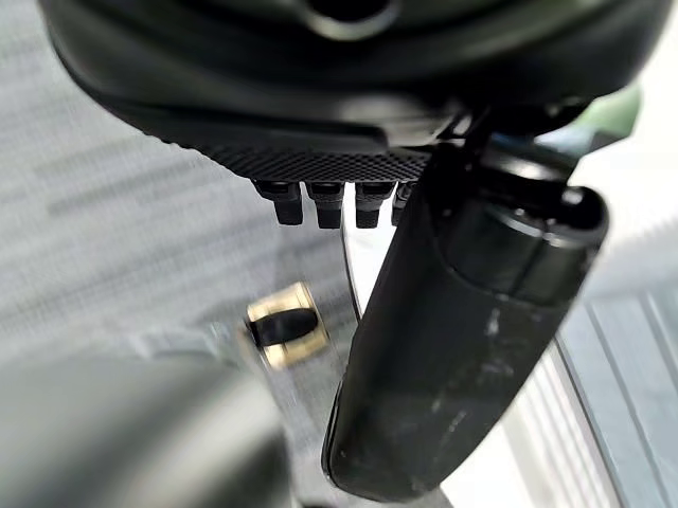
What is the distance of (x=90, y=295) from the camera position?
1.882ft

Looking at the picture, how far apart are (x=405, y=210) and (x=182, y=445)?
0.571 feet

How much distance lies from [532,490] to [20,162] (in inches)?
35.52

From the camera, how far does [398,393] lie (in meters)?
0.067

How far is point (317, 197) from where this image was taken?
0.458ft

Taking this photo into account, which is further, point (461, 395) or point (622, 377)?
point (622, 377)

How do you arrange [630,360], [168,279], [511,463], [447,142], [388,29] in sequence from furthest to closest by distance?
[168,279] > [511,463] > [630,360] > [447,142] > [388,29]

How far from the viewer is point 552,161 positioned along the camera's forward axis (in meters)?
0.053

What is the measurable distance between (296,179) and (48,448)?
0.575ft

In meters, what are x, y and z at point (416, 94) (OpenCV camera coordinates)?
(0.009, -0.025, 0.047)

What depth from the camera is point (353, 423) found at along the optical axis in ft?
0.259

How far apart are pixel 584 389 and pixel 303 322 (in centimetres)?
45.1

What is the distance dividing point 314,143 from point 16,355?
0.761m

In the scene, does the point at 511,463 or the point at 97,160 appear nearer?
the point at 511,463

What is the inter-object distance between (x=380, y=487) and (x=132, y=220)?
0.681 meters

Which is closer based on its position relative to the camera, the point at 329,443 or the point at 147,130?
the point at 147,130

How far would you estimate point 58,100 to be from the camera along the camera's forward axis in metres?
0.619

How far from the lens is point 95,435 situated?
0.154 metres

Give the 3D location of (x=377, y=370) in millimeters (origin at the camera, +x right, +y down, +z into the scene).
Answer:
(5, 22, 69)

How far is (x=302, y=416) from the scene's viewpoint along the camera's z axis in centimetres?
59.3

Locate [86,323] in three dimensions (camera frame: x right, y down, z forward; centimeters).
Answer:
(-46.4, 9.8, 56.5)

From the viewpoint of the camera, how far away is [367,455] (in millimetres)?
80

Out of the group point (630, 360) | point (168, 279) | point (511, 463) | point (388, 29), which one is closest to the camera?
point (388, 29)
